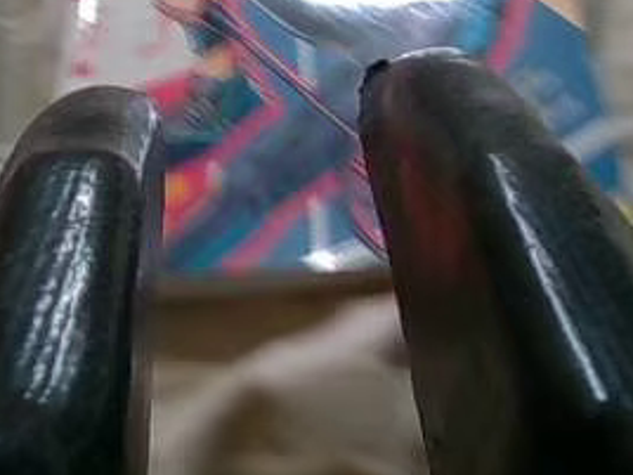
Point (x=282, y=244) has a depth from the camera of 22.1 cm.
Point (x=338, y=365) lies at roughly 21.3 cm from the camera.
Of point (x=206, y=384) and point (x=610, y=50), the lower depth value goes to point (x=206, y=384).
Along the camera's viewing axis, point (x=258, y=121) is 23.7 cm out.
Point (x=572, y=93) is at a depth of 23.1 cm.
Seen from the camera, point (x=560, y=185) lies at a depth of 7.0 cm.
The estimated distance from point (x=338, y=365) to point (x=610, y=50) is 11.3 cm.
